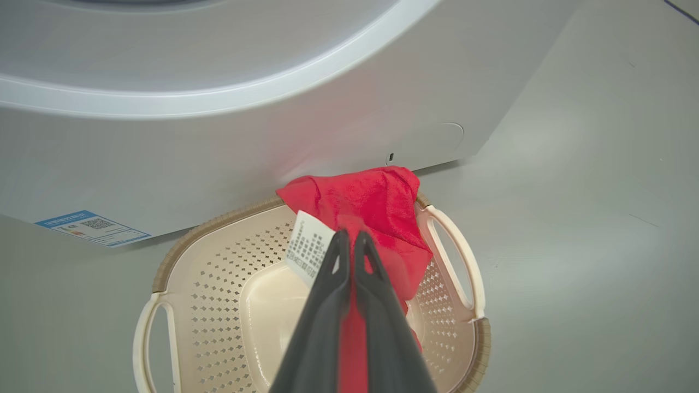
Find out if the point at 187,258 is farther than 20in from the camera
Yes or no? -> No
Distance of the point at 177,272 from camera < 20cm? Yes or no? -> No
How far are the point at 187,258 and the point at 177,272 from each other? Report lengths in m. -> A string stretched from the point at 187,258 to the point at 177,272 would measure 0.015m.
